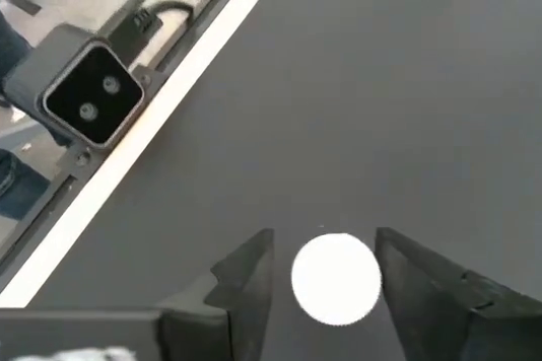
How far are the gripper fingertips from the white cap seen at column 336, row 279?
14 mm.
